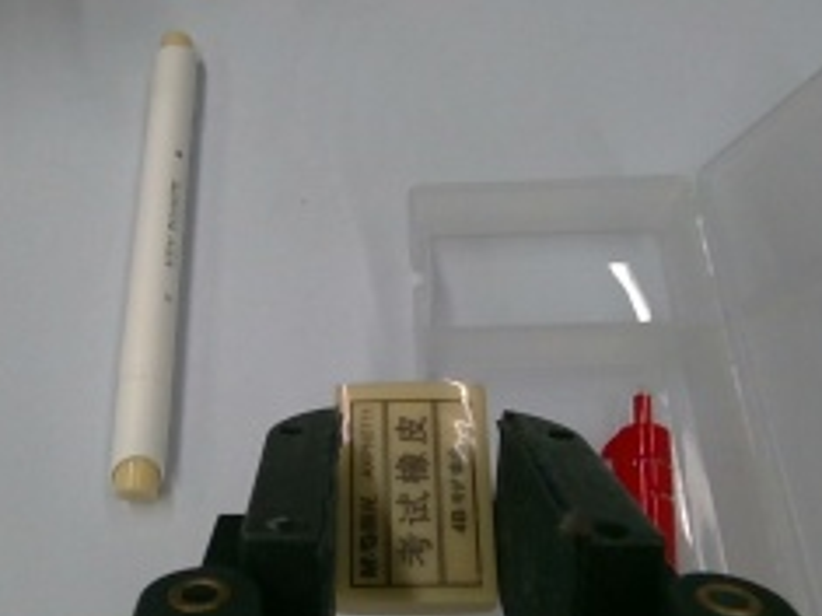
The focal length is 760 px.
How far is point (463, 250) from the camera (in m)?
0.208
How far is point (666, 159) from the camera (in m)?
0.217
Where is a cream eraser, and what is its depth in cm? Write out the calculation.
Pixel: (417, 547)
Edge pixels: (416, 383), (416, 614)
Size in pixels = 614 − 383 = 231 px
Physical size ≈ 2.7 cm
Depth = focal length × physical size / size in pixels = 760 × 2.7 / 231 = 8.9 cm
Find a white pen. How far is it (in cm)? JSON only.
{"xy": [148, 330], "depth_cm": 19.0}
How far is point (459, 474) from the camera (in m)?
0.088
